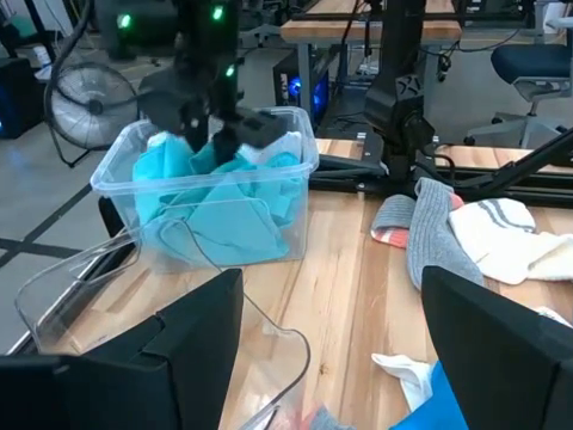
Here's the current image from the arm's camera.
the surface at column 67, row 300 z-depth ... 463 mm
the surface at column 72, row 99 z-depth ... 2370 mm
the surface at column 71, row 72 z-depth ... 2350 mm
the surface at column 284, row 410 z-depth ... 361 mm
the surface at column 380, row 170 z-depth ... 620 mm
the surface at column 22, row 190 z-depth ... 2316 mm
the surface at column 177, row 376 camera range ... 63 mm
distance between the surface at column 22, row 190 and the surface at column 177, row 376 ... 2731 mm
